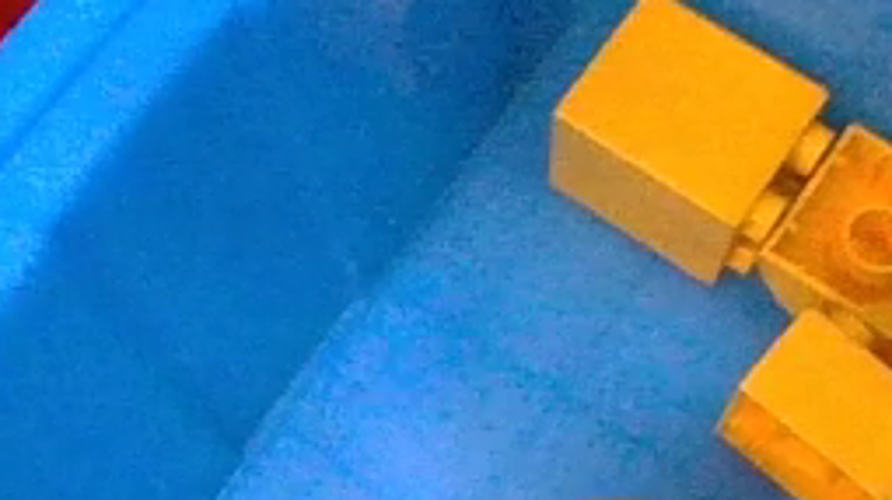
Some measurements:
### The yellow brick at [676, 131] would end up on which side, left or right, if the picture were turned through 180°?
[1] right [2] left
2

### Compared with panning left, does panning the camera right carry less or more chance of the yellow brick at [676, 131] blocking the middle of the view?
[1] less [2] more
2

